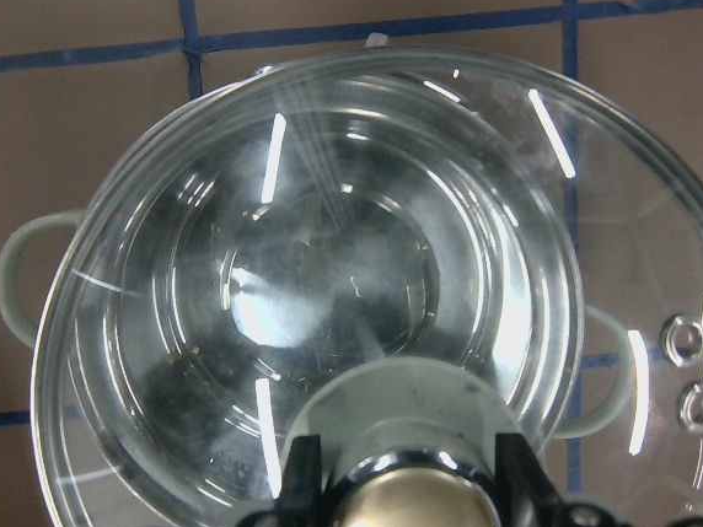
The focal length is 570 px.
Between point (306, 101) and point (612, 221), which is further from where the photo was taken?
point (612, 221)

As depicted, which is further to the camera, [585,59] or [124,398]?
[585,59]

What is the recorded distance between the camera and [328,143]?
0.735 ft

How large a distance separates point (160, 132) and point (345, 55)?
0.063 m

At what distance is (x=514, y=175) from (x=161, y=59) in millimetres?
244

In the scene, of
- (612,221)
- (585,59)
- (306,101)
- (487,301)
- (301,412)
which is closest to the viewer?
(301,412)

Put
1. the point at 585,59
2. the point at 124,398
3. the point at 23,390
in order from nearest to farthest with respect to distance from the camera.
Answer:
the point at 124,398
the point at 585,59
the point at 23,390

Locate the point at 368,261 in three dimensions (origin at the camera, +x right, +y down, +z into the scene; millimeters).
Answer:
(8, -1, 276)

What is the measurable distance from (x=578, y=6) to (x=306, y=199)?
235 millimetres

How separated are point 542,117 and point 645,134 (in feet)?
0.110

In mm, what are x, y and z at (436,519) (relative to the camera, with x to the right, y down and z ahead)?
(19, 58, 129)

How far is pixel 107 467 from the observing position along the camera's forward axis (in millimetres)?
211

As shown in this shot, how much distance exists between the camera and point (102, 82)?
1.191 feet

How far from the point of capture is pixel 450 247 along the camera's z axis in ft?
0.897

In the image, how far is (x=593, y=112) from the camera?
0.183 metres

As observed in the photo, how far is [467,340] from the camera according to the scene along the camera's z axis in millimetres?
288

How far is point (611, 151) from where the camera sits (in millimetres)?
188

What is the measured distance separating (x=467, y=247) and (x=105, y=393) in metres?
0.168

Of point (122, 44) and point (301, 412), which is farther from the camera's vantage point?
point (122, 44)

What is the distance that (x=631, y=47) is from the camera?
358 millimetres

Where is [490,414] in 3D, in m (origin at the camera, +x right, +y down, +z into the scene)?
(0.038, 0.041, 0.154)

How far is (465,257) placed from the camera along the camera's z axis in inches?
10.80
